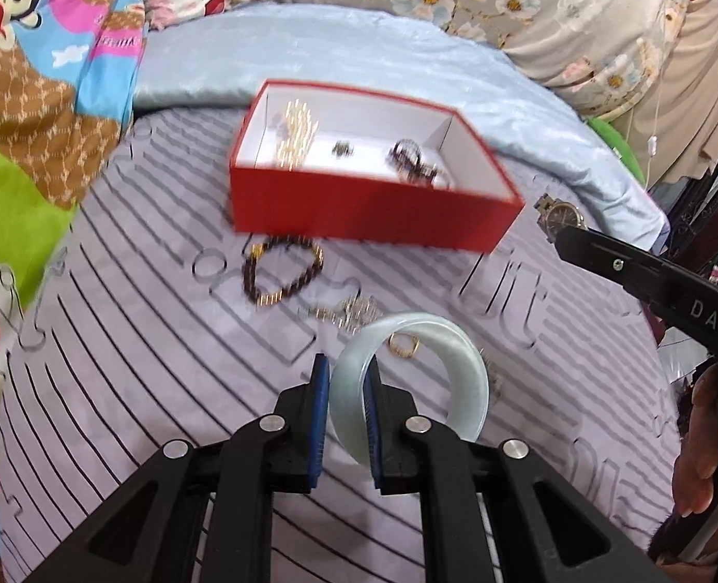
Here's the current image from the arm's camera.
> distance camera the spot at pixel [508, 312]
251 millimetres.
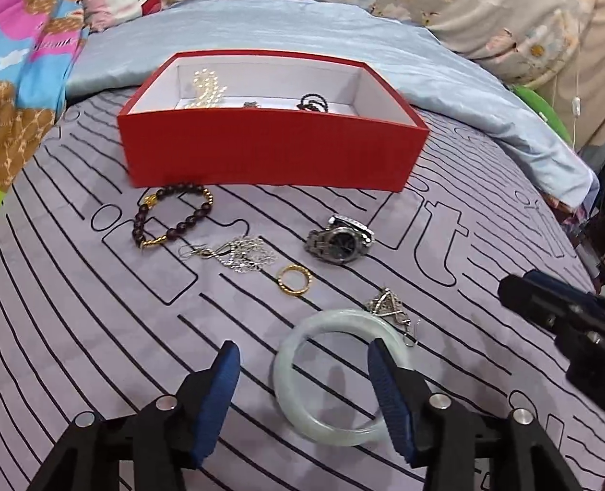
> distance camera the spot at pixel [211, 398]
79 millimetres.
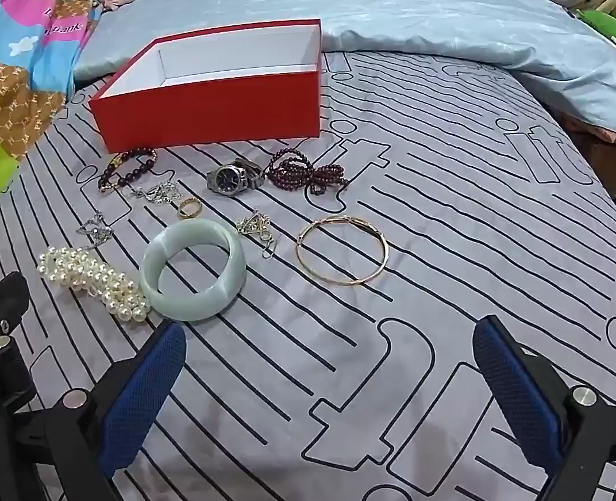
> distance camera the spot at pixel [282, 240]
248 millimetres.
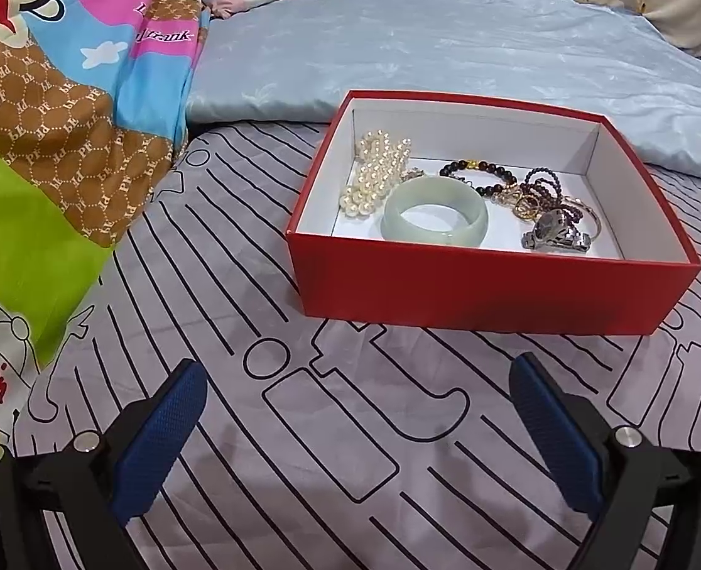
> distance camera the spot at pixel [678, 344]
187 millimetres.
